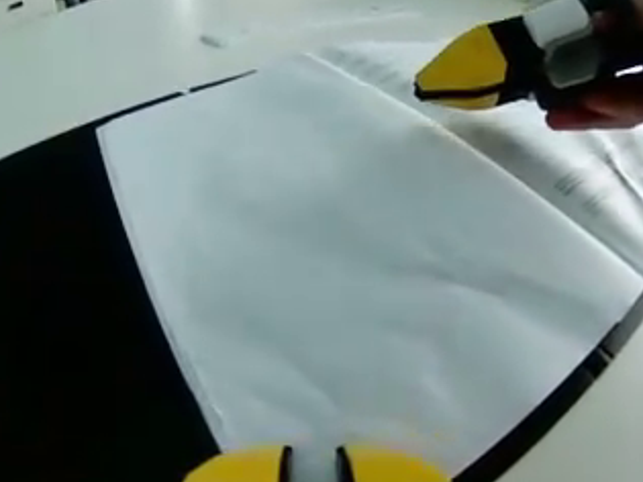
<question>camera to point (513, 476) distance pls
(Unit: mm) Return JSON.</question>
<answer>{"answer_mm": 115}</answer>
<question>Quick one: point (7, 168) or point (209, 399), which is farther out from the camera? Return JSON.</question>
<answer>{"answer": "point (7, 168)"}</answer>
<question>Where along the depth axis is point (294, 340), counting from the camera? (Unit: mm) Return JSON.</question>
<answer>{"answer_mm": 151}</answer>
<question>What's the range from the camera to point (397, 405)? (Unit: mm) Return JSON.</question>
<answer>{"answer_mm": 132}</answer>
